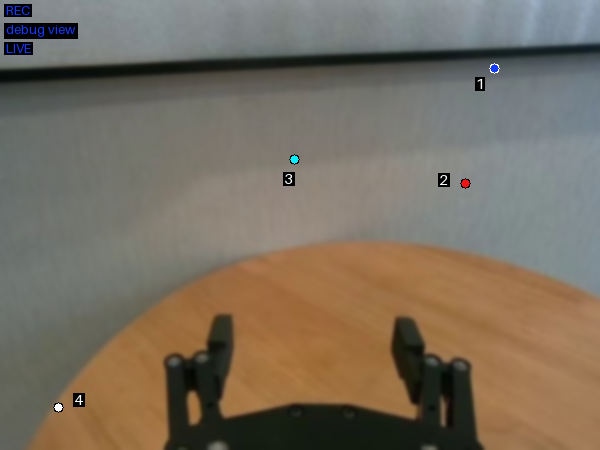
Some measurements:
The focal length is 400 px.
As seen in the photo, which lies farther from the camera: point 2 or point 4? point 2
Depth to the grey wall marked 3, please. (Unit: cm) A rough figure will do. 50 cm
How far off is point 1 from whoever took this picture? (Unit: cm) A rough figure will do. 55 cm
